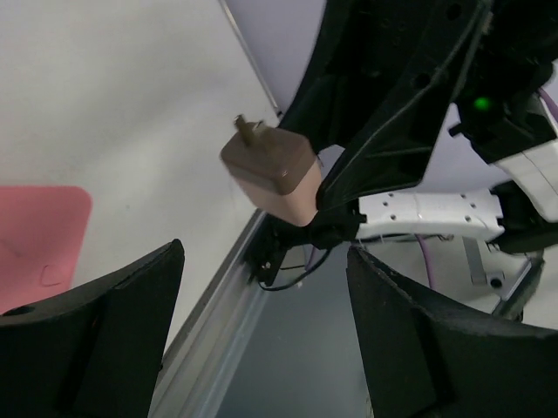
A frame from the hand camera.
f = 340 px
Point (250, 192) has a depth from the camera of 17.1 centimeters.
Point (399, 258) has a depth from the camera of 99.0 centimeters.
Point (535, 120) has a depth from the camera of 27.0 centimeters.
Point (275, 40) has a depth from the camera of 66.9 centimeters.
